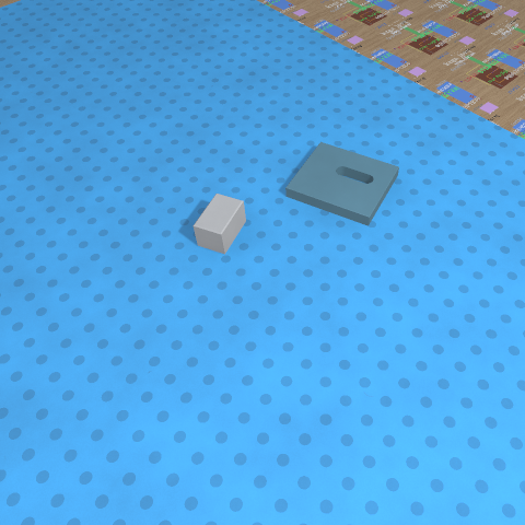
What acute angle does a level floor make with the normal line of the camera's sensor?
Roughly 51°.
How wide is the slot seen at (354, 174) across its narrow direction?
Roughly 1.2 cm.
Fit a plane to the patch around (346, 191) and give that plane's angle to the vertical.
Roughly 90°.
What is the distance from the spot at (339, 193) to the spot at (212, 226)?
Roughly 11.9 cm.
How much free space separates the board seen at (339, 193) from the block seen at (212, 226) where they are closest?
Roughly 4.6 cm.
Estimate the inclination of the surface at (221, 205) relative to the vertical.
Roughly 90°.
